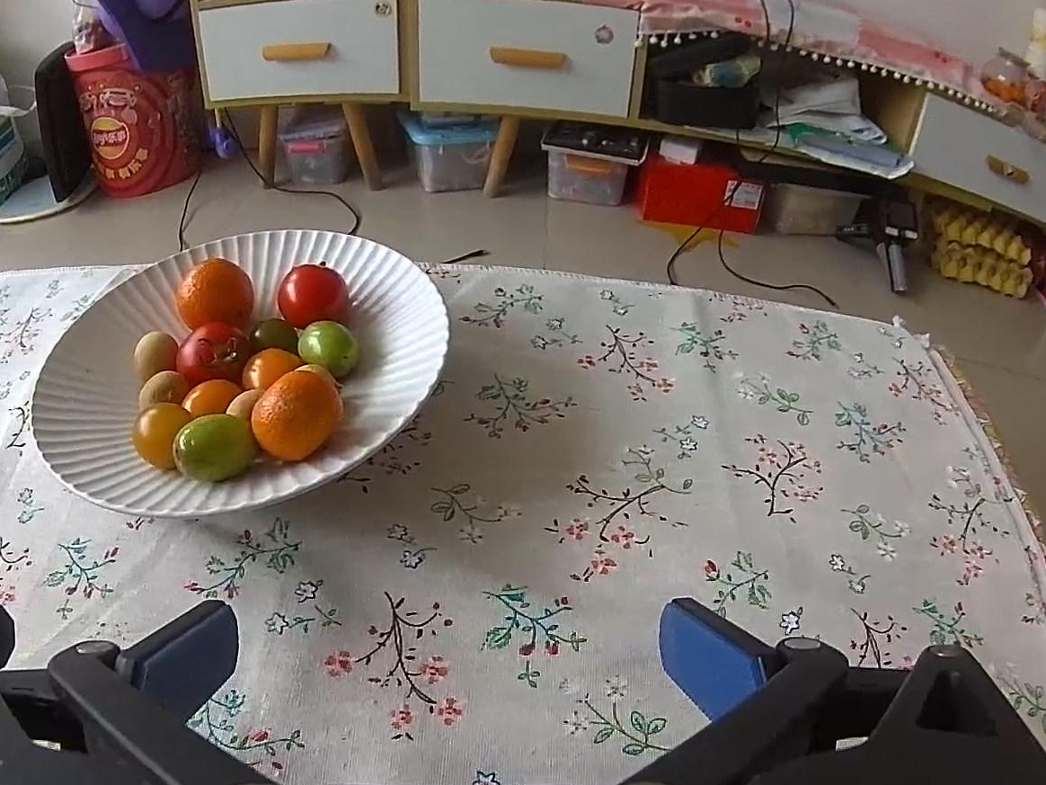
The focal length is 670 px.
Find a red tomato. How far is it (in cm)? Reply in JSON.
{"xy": [311, 291], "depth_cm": 31.5}
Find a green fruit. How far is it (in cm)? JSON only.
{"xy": [211, 445], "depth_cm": 24.8}
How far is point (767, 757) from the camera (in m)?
0.063
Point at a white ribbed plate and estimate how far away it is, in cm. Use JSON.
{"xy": [86, 388], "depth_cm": 29.9}
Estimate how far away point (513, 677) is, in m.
0.233
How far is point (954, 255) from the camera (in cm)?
102.4
